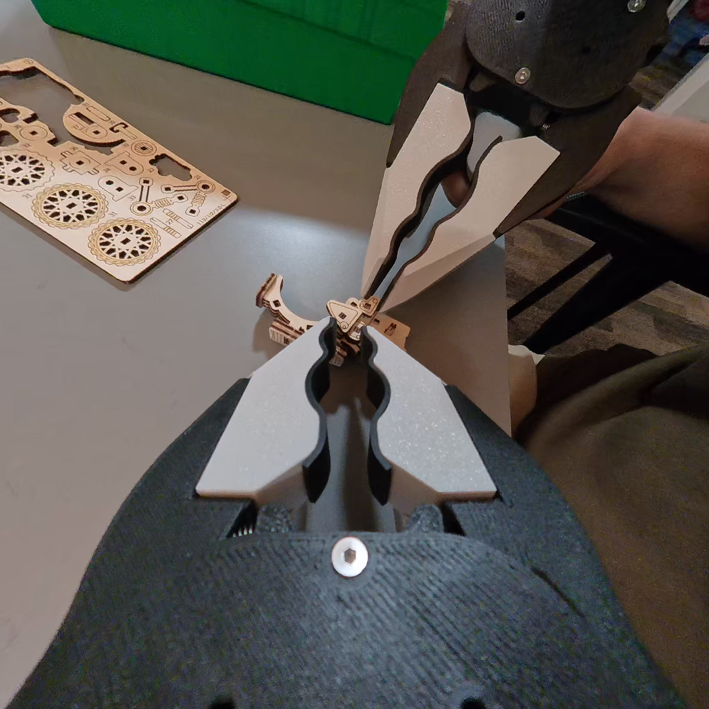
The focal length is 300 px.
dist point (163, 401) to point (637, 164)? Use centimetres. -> 31.9 cm
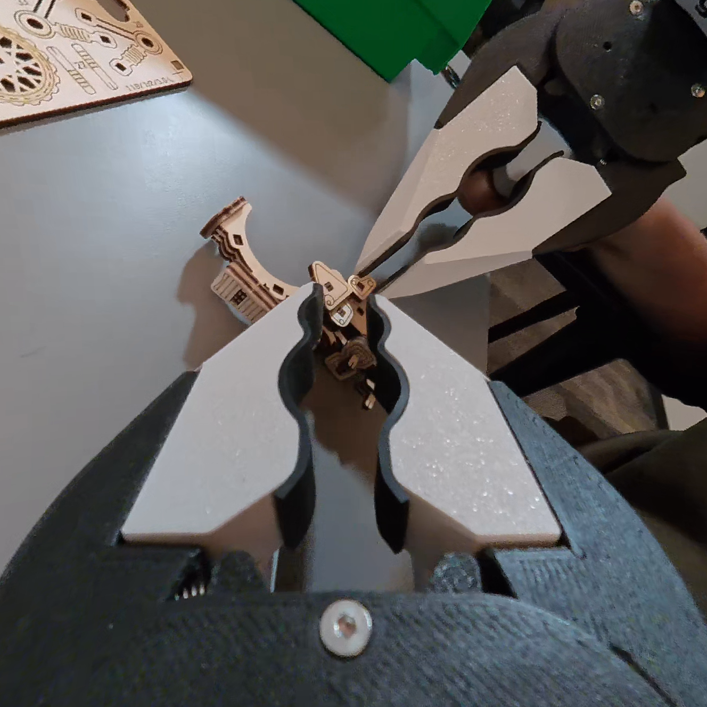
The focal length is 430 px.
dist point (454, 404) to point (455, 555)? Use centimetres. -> 3.3 cm
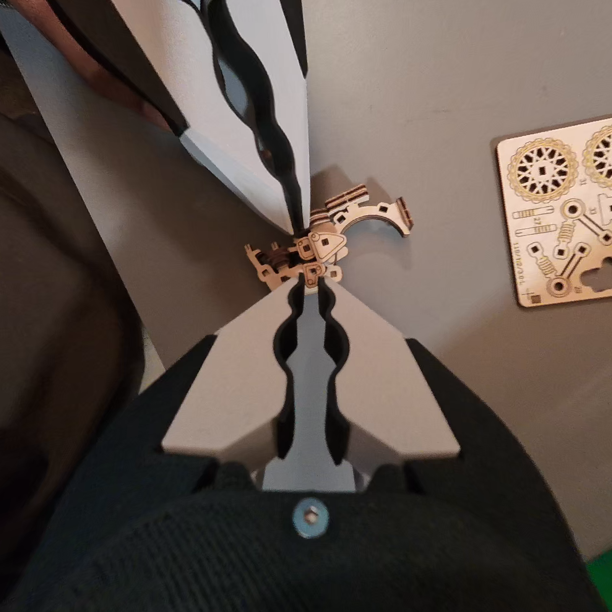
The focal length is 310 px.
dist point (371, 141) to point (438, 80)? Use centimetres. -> 4.8 cm
